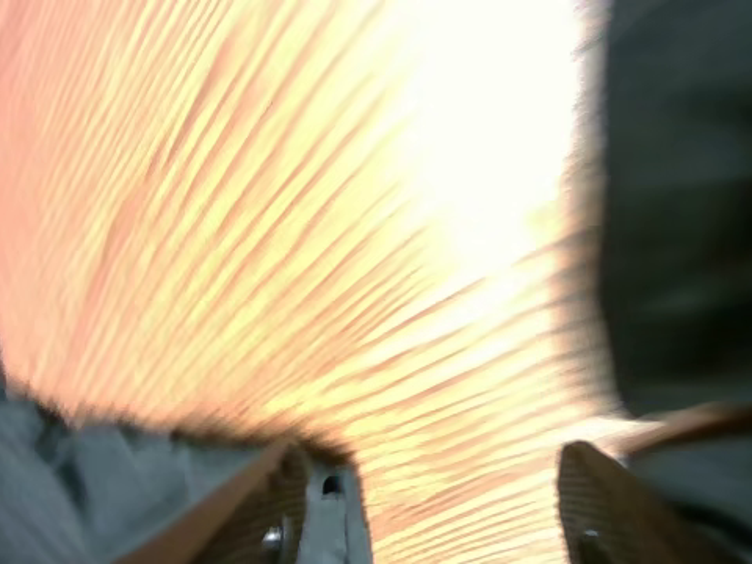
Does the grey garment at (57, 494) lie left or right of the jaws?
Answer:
Left.
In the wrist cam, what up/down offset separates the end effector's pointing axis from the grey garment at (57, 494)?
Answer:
Down 9.8 inches.
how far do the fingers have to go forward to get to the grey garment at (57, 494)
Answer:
8.6 inches.
